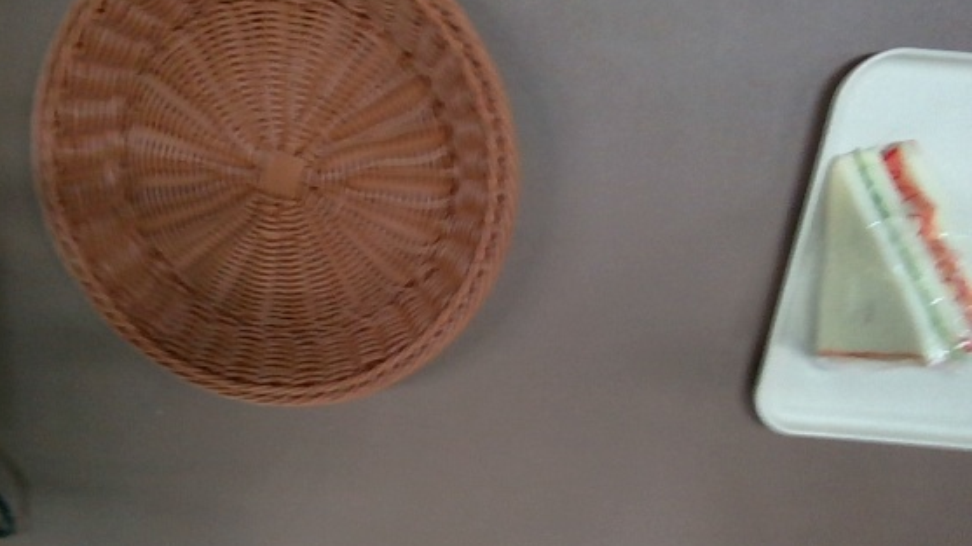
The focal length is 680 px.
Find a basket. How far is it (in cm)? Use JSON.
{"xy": [276, 161], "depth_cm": 44.7}
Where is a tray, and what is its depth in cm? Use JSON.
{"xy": [908, 93], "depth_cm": 42.9}
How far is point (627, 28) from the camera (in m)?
0.424
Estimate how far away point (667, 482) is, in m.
0.530
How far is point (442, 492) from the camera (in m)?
0.541
